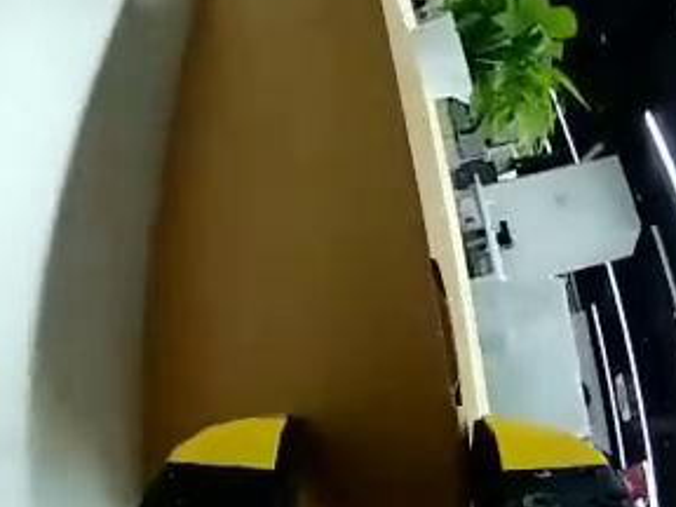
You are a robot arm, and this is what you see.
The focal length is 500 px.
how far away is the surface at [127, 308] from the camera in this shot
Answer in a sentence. That's 16.3 cm.
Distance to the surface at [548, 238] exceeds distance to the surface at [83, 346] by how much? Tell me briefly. 475.3 cm.
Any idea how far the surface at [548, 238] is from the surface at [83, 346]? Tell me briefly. Around 527.9 cm.
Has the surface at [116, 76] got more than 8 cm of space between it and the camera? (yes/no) Yes
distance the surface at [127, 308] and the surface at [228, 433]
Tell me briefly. Around 8.0 cm, point to point.
